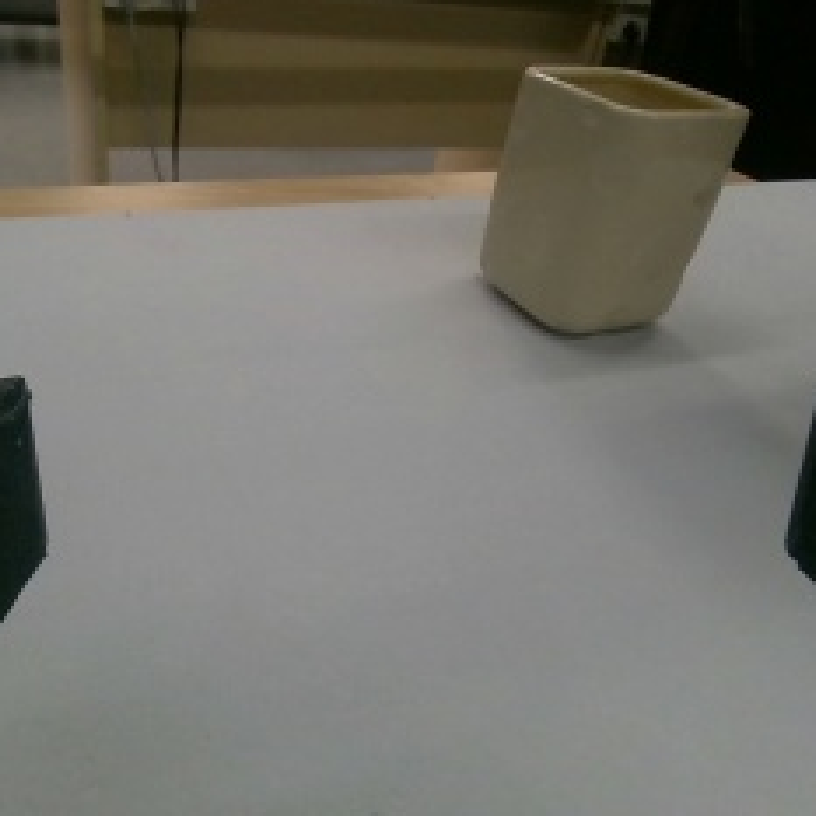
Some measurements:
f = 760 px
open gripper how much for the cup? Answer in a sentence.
The span of the cup from edge to edge is 0.095 m.
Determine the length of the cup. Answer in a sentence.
The physical length of the cup comes to roughly 0.137 m.
